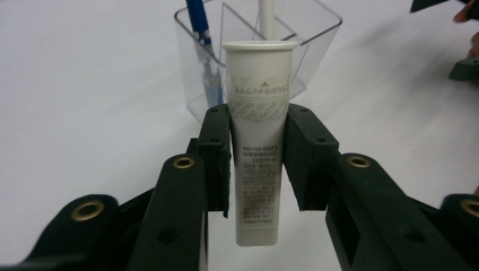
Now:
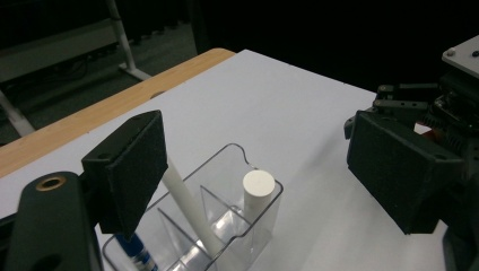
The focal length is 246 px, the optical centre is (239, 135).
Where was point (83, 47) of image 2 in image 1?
out of view
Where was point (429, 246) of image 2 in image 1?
[447, 129]
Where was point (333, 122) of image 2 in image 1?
[388, 12]
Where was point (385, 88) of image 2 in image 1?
moved
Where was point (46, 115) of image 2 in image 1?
out of view
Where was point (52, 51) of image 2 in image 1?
out of view
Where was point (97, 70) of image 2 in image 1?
out of view
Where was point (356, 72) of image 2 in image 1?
out of view
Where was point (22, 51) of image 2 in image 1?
out of view
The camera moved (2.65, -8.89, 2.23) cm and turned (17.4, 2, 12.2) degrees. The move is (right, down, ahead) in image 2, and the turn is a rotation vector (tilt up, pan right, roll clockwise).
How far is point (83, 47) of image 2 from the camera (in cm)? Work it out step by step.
In image 1: out of view, so can't triangulate
Depth by eye ≈ 150.5 cm
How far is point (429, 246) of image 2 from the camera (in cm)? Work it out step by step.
In image 1: (447, 129)
Lens distortion: small
Corrected for the turn = (447, 129) rotated by (-17.4, -2, -12.2) degrees = (437, 161)
Parallax in y = 161 - 246 = -85 px
Pixels from centre = 161 - 135 = 26 px
Depth = (focal length * move down - pixels from centre * move ahead) / parallax = (246 * (-8.89) - 26 * 2.23) / (-85) = (-2186.94 - 57.98) / (-85) = -2244.92 / (-85) = 26.4 cm
